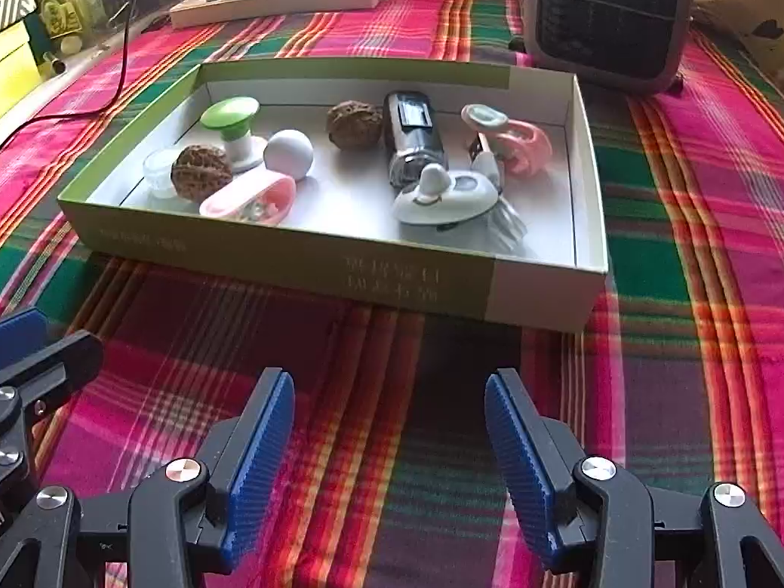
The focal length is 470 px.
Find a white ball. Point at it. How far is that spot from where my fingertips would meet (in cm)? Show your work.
Where the fingertips would meet: at (388, 391), depth ≈ 12.9 cm
White ball: at (290, 152), depth ≈ 21.8 cm
Forward = object depth - fingertip depth = 21.8 - 12.9 = 8.9 cm
Right of the fingertips ≈ -4.7 cm
Down from the fingertips ≈ -9.0 cm
Straight-line distance = √(forward² + right² + down²) = √(8.9² + (-4.7)² + (-9.0)²) = 13.5 cm
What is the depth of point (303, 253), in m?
0.163
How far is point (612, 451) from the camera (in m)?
0.131
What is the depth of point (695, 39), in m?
0.387
